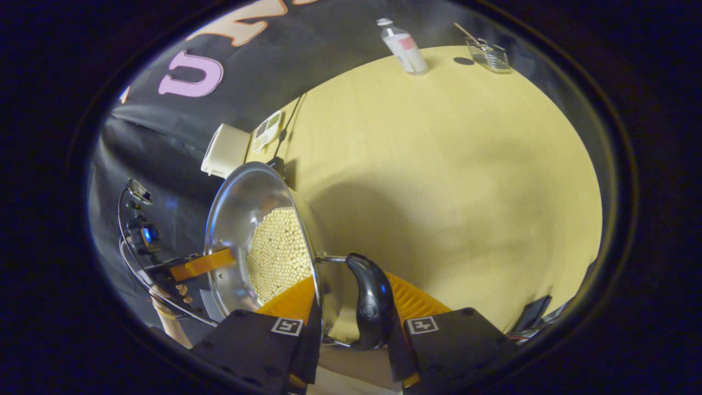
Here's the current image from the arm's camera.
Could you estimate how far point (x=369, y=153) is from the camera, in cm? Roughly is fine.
31
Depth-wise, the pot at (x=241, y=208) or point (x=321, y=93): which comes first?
pot at (x=241, y=208)
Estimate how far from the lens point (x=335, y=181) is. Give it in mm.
337
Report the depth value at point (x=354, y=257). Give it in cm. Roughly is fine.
10
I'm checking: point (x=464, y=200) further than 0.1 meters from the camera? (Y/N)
Y
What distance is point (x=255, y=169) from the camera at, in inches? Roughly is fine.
7
